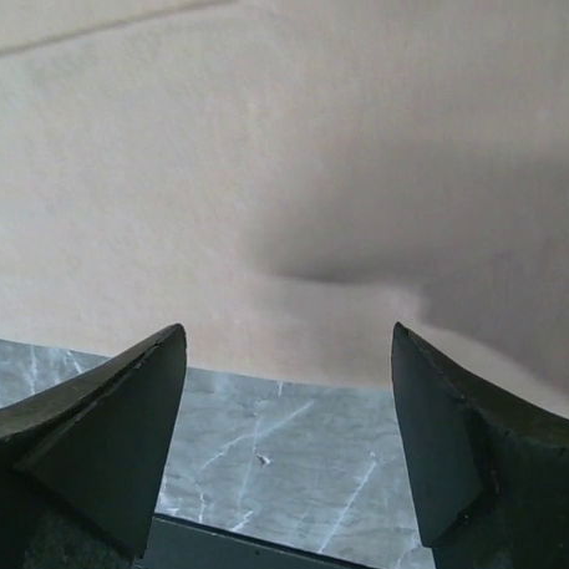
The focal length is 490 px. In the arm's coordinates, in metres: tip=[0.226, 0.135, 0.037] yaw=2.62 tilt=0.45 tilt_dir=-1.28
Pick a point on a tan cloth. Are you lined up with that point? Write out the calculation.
Tan cloth: pixel (284, 169)
Going straight down, the gripper lands at: (315, 289)
Offset right in the image ~ -0.011 m
Offset up in the image ~ 0.042 m
Image right, in the arm's axes = (cos(yaw), sin(yaw)) = (cos(2.62), sin(2.62)) = (-0.867, 0.498)
Image up, in the arm's axes = (-sin(yaw), cos(yaw)) = (-0.498, -0.867)
Move = offset right * image right + offset up * image up = -0.011 * (-0.867, 0.498) + 0.042 * (-0.498, -0.867) = (-0.011, -0.042) m
Target = tip + move = (0.226, 0.135) + (-0.011, -0.042) = (0.215, 0.093) m
Distance to move = sqrt((-0.011)**2 + (-0.042)**2) = 0.043 m
Lined up (within 0.02 m)? 0.043 >= 0.02, so no
